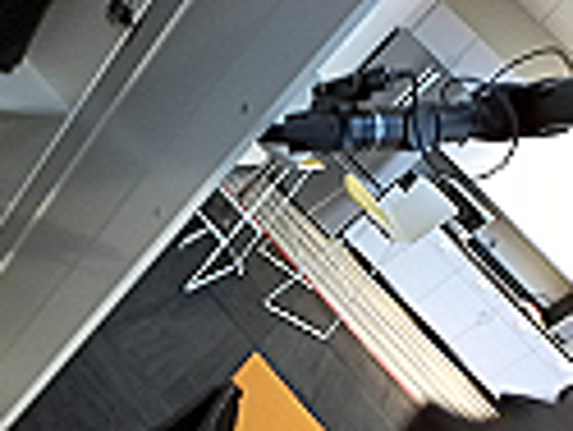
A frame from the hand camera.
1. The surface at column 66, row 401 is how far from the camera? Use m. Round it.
The camera is 1.16 m from the surface at column 66, row 401.
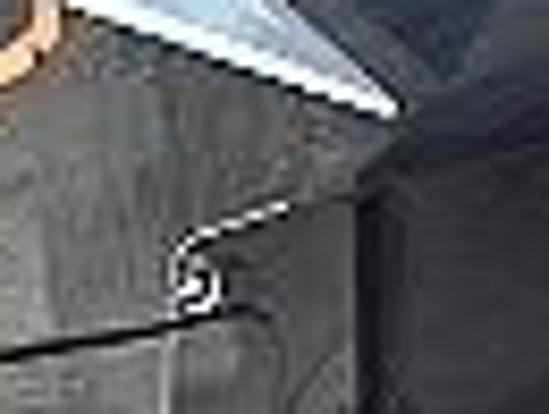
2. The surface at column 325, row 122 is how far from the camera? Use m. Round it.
The camera is 0.99 m from the surface at column 325, row 122.
